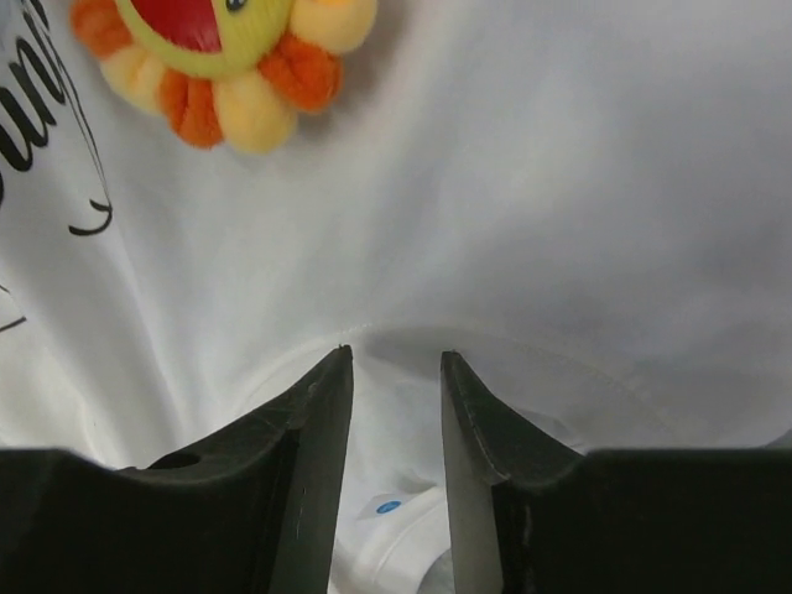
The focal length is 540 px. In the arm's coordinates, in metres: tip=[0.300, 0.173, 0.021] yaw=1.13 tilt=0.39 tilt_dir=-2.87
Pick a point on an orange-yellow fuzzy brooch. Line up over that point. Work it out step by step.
Orange-yellow fuzzy brooch: pixel (228, 64)
Where the gripper would land: (401, 345)
Gap right in the picture ≈ -0.029 m
Gap up in the picture ≈ 0.078 m
Picture right, in the arm's axes = (cos(yaw), sin(yaw)) = (cos(1.13), sin(1.13)) = (0.427, 0.904)
Picture up, in the arm's axes = (-sin(yaw), cos(yaw)) = (-0.904, 0.427)
Move = gap right × picture right + gap up × picture up = -0.029 × (0.427, 0.904) + 0.078 × (-0.904, 0.427) = (-0.083, 0.007) m
Goal = tip + move = (0.300, 0.173) + (-0.083, 0.007) = (0.217, 0.180) m
Length of the move = √((-0.083)² + 0.007²) = 0.083 m
Lined up before moving (within 0.02 m)? 0.083 ≥ 0.02, so no
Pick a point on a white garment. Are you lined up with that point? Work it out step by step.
White garment: pixel (595, 197)
Where the gripper would land: (401, 345)
Gap right in the picture ≈ 0.046 m
Gap up in the picture ≈ 0.050 m
Picture right, in the arm's axes = (cos(yaw), sin(yaw)) = (cos(1.13), sin(1.13)) = (0.427, 0.904)
Picture up, in the arm's axes = (-sin(yaw), cos(yaw)) = (-0.904, 0.427)
Move = gap right × picture right + gap up × picture up = 0.046 × (0.427, 0.904) + 0.050 × (-0.904, 0.427) = (-0.026, 0.063) m
Goal = tip + move = (0.300, 0.173) + (-0.026, 0.063) = (0.274, 0.236) m
Length of the move = √((-0.026)² + 0.063²) = 0.068 m
Lined up (within 0.02 m)? 0.068 ≥ 0.02, so no
